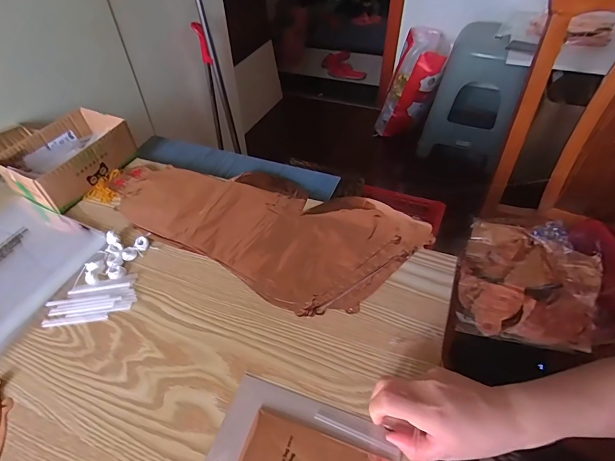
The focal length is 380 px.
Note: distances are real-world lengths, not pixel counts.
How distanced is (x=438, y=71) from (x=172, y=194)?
1.74 m

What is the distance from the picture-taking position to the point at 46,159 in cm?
61.6

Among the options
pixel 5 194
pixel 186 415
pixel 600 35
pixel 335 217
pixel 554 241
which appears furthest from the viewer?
pixel 600 35

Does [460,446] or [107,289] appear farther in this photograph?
[107,289]

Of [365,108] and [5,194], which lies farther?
[365,108]

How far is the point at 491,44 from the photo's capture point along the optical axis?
6.021 feet

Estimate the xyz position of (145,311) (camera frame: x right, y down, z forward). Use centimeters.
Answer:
(-20.2, 10.2, 45.1)

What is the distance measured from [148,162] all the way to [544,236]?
2.931 feet

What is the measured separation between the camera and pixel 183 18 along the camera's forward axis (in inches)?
40.94

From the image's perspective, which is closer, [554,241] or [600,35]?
[554,241]

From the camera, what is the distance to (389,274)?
1.599 ft

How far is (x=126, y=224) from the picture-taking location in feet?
1.81

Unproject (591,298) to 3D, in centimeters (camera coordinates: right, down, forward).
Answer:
(58.5, 14.1, 84.2)

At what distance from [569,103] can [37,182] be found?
1.91 meters

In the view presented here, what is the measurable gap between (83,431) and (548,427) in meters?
0.43

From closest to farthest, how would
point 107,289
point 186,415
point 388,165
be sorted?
point 186,415 < point 107,289 < point 388,165

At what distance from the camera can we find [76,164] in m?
0.56

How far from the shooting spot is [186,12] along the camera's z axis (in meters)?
1.03

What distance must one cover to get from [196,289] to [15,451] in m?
0.24

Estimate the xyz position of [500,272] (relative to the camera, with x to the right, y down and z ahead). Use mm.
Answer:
(424, 93, 878)

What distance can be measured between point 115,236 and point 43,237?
0.12 meters

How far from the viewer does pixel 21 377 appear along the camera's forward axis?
1.290 feet

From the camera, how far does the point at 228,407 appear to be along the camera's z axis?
14.78 inches
